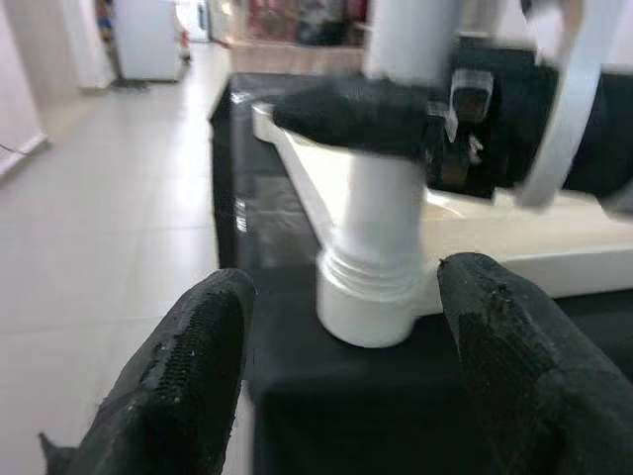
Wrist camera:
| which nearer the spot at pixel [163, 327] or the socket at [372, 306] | spot at pixel [163, 327] |
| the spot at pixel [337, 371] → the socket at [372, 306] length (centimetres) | 3.7 |
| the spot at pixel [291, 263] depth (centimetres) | 27.5 |
